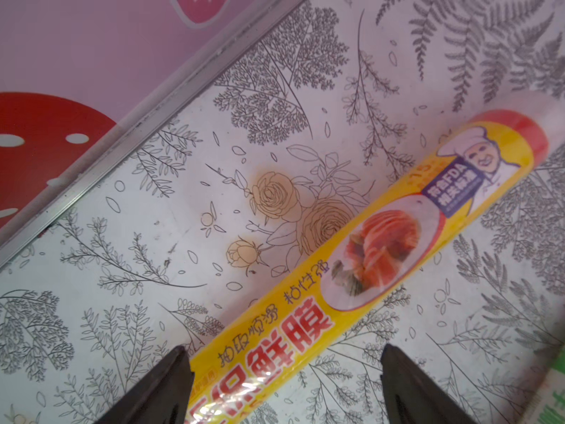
<question>camera to the point at 212,317 distance pls
A) 0.045 metres
B) 0.067 metres
C) 0.101 metres
D) 0.150 metres</question>
<answer>D) 0.150 metres</answer>
<question>Camera-to-point at 434,317 range?
A) 0.150 metres
B) 0.614 metres
C) 0.303 metres
D) 0.074 metres</question>
<answer>A) 0.150 metres</answer>
<question>Of the point at 261,300 and the point at 183,184, which has the smaller depth?
A) the point at 183,184
B) the point at 261,300</question>
<answer>B) the point at 261,300</answer>
<question>Could you work out the distance between the point at 268,156 and the point at 183,184?
A) 0.055 metres
B) 0.131 metres
C) 0.085 metres
D) 0.201 metres</question>
<answer>A) 0.055 metres</answer>
<question>Say whether the point at 42,69 is located less than 0.2 metres from the camera that shot this.
A) No
B) Yes</question>
<answer>B) Yes</answer>
<question>how much further back is the point at 268,156 compared to the point at 411,242
A) 0.035 metres
B) 0.060 metres</question>
<answer>A) 0.035 metres</answer>
